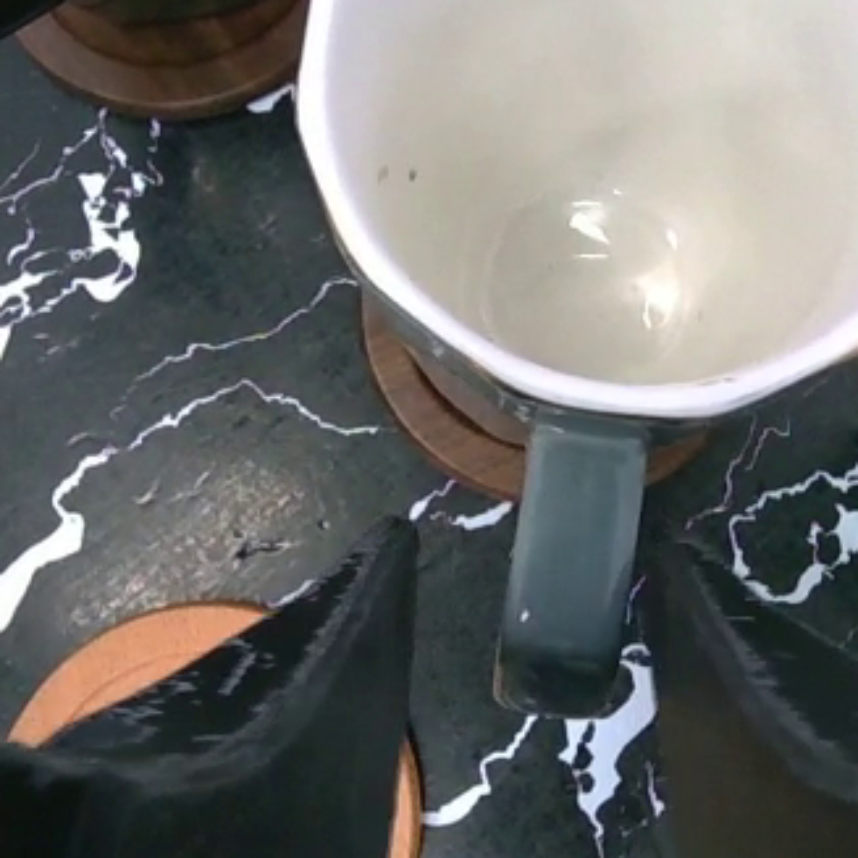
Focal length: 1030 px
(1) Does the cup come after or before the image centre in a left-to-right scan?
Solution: After
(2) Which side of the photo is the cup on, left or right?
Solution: Right
